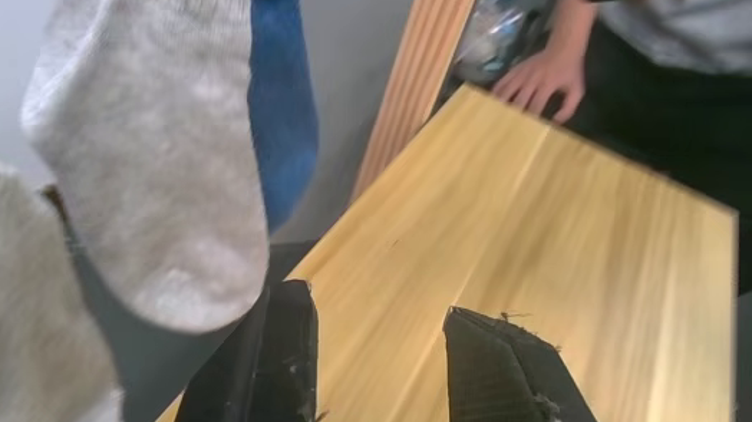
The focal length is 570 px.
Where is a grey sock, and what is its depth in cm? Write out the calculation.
Position in the image: (135, 109)
Endpoints: (34, 145), (248, 129)
Size in pixels = sqrt((248 - 34)^2 + (145 - 129)^2) = 215 px
Actual size ≈ 7.6 cm
Distance = focal length * actual size / size in pixels = 570 * 7.6 / 215 = 20.1 cm
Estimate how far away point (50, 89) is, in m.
0.191
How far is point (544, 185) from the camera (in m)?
0.476
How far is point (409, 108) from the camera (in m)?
0.505
